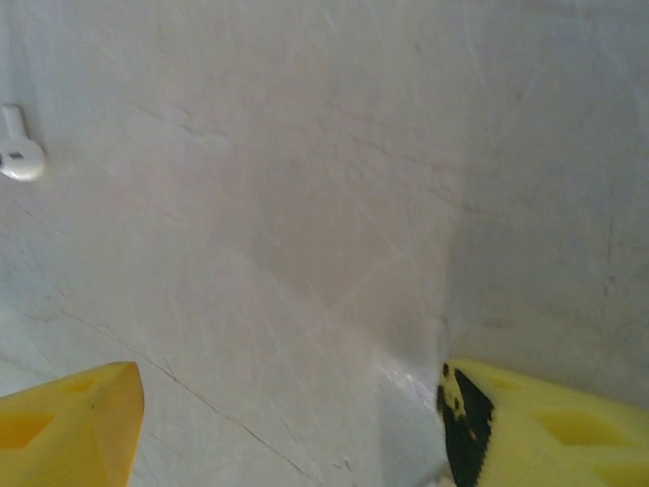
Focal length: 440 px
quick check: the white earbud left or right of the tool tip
left
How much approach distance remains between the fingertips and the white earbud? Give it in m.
It's 0.088 meters.
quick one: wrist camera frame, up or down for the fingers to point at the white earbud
In the picture, up.
